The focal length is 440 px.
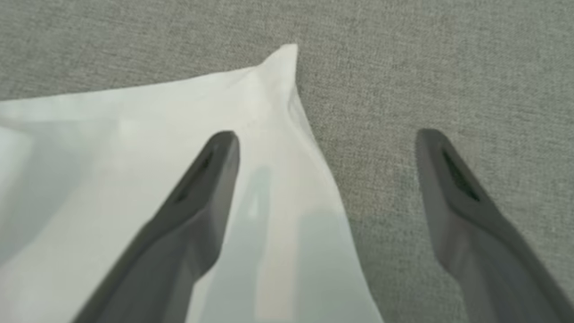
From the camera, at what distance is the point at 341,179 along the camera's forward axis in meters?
0.164

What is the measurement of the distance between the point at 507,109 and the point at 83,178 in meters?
0.165

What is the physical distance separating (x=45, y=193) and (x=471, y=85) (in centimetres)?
16.6

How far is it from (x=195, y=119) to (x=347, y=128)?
5.8 centimetres

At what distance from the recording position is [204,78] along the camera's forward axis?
17.3cm

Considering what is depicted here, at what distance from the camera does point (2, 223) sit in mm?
149

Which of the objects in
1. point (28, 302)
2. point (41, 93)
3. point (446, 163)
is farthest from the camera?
point (41, 93)

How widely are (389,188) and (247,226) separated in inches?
2.10

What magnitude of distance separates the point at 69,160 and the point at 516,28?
0.193 meters

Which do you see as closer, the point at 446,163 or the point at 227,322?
the point at 446,163

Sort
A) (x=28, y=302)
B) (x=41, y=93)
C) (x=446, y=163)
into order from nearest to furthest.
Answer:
1. (x=446, y=163)
2. (x=28, y=302)
3. (x=41, y=93)

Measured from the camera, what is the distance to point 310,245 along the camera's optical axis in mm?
159

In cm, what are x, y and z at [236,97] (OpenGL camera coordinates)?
(-1.9, 2.5, -17.1)

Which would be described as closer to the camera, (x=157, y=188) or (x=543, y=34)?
(x=157, y=188)

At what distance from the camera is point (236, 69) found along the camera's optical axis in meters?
0.175

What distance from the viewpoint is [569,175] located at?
6.67 inches

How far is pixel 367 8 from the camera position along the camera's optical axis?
190mm

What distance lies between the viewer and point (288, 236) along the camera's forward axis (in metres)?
0.160

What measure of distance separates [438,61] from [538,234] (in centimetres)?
7.8

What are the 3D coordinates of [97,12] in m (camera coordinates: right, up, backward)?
(-0.079, 0.062, -0.181)

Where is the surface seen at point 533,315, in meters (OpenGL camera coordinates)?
(0.036, -0.023, -0.065)

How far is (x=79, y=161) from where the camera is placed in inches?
6.26
